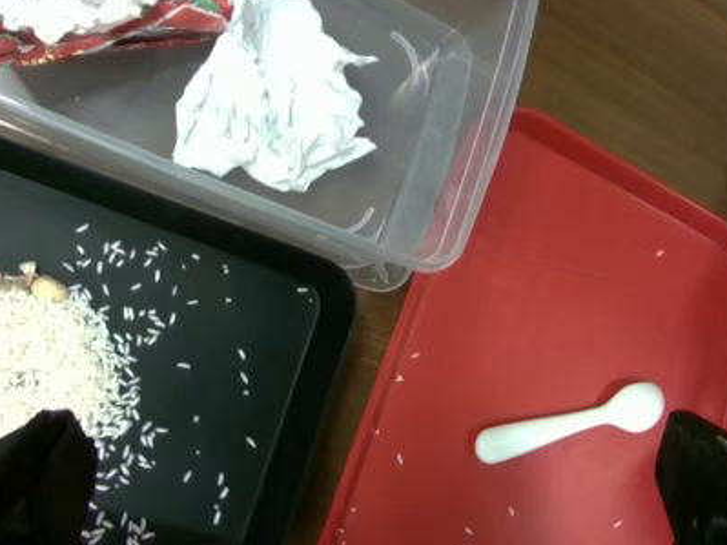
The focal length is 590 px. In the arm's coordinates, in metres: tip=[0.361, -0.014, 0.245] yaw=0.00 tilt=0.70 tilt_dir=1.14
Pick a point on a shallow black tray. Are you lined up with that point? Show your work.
Shallow black tray: pixel (272, 310)
Going straight down, the gripper lands at: (223, 362)
Gap right in the image ≈ 0.027 m
Gap up in the image ≈ 0.030 m
Image right, in the arm's axes = (cos(yaw), sin(yaw)) = (cos(0.00), sin(0.00)) = (1.000, 0.000)
Image up, in the arm's axes = (-sin(yaw), cos(yaw)) = (0.000, 1.000)
Move = gap right · image right + gap up · image up = 0.027 · (1.000, 0.000) + 0.030 · (0.000, 1.000) = (0.027, 0.030) m
Target = tip + move = (0.361, -0.014) + (0.027, 0.030) = (0.388, 0.016) m
Length of the move = √(0.027² + 0.030²) = 0.040 m
Lined up (within 0.02 m)? 0.040 ≥ 0.02, so no
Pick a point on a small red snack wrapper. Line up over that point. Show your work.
Small red snack wrapper: pixel (186, 20)
Going straight down, the gripper lands at: (223, 362)
Gap right in the image ≈ -0.032 m
Gap up in the image ≈ 0.186 m
Image right, in the arm's axes = (cos(yaw), sin(yaw)) = (cos(0.00), sin(0.00)) = (1.000, 0.000)
Image up, in the arm's axes = (-sin(yaw), cos(yaw)) = (0.000, 1.000)
Move = gap right · image right + gap up · image up = -0.032 · (1.000, 0.000) + 0.186 · (0.000, 1.000) = (-0.032, 0.186) m
Target = tip + move = (0.361, -0.014) + (-0.032, 0.186) = (0.329, 0.172) m
Length of the move = √((-0.032)² + 0.186²) = 0.189 m
Lined up before moving (within 0.02 m)? 0.189 ≥ 0.02, so no
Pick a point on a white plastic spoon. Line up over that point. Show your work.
White plastic spoon: pixel (633, 412)
Going straight down, the gripper lands at: (223, 362)
Gap right in the image ≈ 0.281 m
Gap up in the image ≈ -0.037 m
Image right, in the arm's axes = (cos(yaw), sin(yaw)) = (cos(0.00), sin(0.00)) = (1.000, 0.000)
Image up, in the arm's axes = (-sin(yaw), cos(yaw)) = (0.000, 1.000)
Move = gap right · image right + gap up · image up = 0.281 · (1.000, 0.000) + (-0.037) · (0.000, 1.000) = (0.281, -0.037) m
Target = tip + move = (0.361, -0.014) + (0.281, -0.037) = (0.642, -0.051) m
Length of the move = √(0.281² + (-0.037)²) = 0.283 m
Lined up before moving (within 0.02 m)? 0.283 ≥ 0.02, so no
